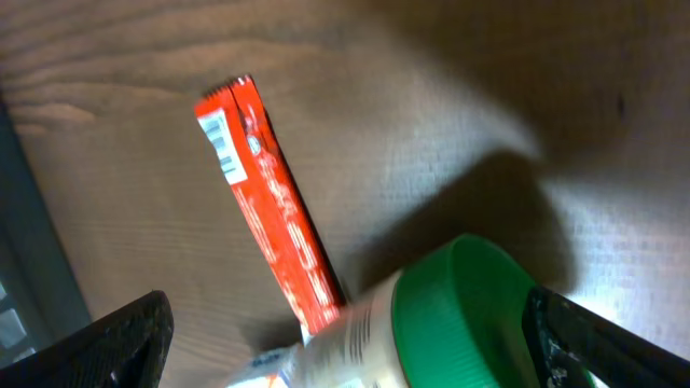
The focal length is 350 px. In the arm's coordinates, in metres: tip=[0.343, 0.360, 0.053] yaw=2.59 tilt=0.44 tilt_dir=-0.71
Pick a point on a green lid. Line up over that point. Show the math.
Green lid: pixel (464, 289)
Going straight down, the gripper lands at: (405, 227)
Gap right in the picture ≈ 0.029 m
Gap up in the picture ≈ 0.005 m (as if seen from straight overhead; perspective puts the point's pixel below the landing spot)
Picture right, in the arm's axes = (cos(yaw), sin(yaw)) = (cos(2.59), sin(2.59)) = (-0.852, 0.524)
Picture up, in the arm's axes = (-sin(yaw), cos(yaw)) = (-0.524, -0.852)
Move = gap right · picture right + gap up · picture up = 0.029 · (-0.852, 0.524) + 0.005 · (-0.524, -0.852) = (-0.027, 0.011) m
Target = tip + move = (0.343, 0.360) + (-0.027, 0.011) = (0.316, 0.371) m
Length of the move = √((-0.027)² + 0.011²) = 0.029 m
Lined up before the move (within 0.02 m)? 0.029 ≥ 0.02, so no
